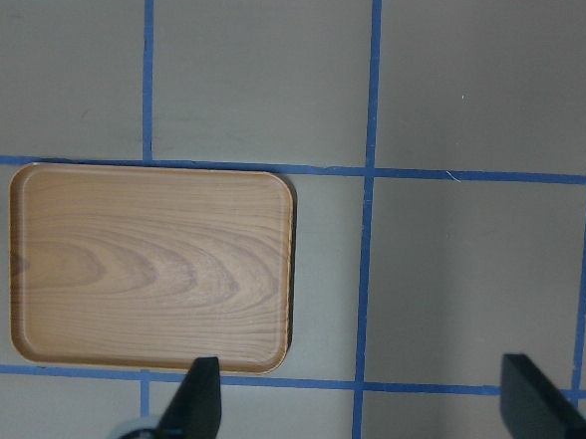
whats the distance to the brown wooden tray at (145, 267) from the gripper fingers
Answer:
The brown wooden tray at (145, 267) is 16 inches away.
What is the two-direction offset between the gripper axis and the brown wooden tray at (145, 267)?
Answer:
To line the gripper up with the brown wooden tray at (145, 267) in its own frame, it should move 8 inches left and 2 inches down.
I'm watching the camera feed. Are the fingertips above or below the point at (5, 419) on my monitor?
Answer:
The fingertips appear above the point at (5, 419) in the photo.
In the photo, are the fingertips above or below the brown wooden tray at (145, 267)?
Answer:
In the photo, the fingertips are below the brown wooden tray at (145, 267).
